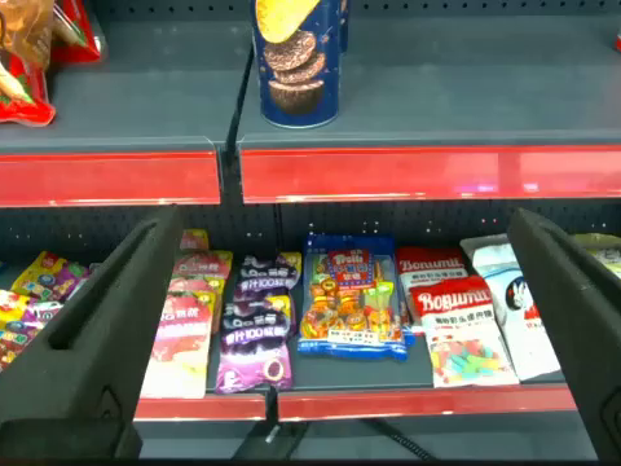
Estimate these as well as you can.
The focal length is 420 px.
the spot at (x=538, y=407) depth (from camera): 25.1 inches.
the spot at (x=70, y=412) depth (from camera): 2.6 inches.
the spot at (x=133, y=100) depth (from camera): 15.0 inches.
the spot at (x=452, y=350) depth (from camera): 25.0 inches.
